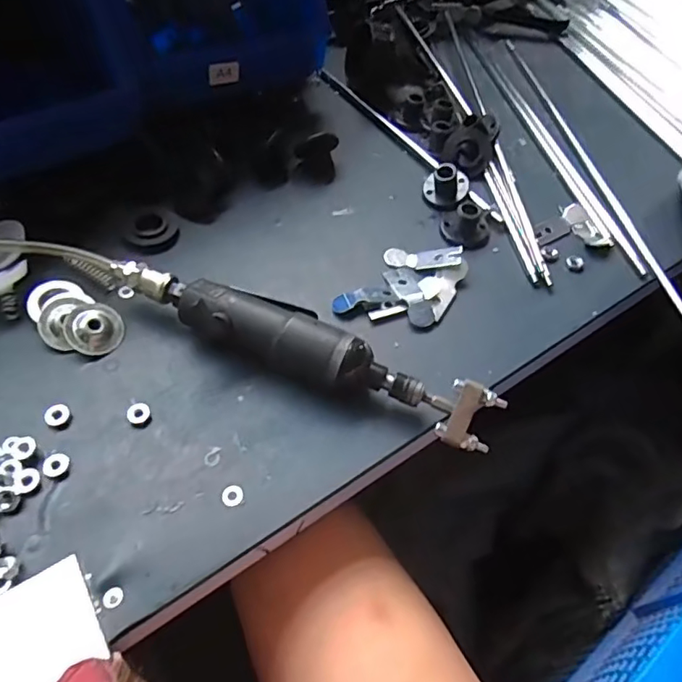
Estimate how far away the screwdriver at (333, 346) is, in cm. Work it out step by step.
Opposite edges: (111, 266), (470, 422)
True size parallel to the image plane ≈ 27.2 cm
Size in the image = sqrt((470 - 111)^2 + (422 - 266)^2) = 391 px
Focal length ≈ 540 px
Distance = focal length * true size / size in the image = 540 * 27.2 / 391 = 37.6 cm
